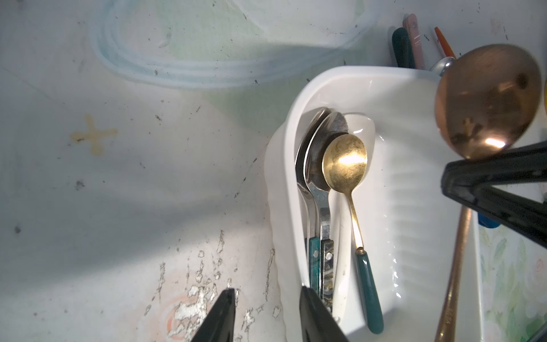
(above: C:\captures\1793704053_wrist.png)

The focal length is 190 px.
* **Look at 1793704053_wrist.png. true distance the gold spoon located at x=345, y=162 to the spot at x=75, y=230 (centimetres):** 19.0
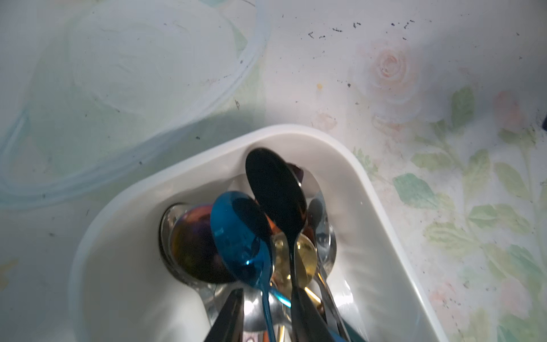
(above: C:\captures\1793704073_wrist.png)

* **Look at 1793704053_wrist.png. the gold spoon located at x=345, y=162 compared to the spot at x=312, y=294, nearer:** spot at x=312, y=294
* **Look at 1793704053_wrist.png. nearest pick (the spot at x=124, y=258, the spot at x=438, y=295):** spot at x=124, y=258
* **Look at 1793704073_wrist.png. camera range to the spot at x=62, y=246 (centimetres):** 14.4
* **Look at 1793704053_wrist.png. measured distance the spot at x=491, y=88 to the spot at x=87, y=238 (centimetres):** 24.5
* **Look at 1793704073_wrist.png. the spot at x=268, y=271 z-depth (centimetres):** 10.7
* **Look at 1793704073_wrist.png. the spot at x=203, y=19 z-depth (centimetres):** 18.3
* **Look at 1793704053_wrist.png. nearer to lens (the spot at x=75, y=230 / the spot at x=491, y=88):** spot at x=491, y=88
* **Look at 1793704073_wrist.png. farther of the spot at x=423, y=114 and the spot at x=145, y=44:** spot at x=423, y=114
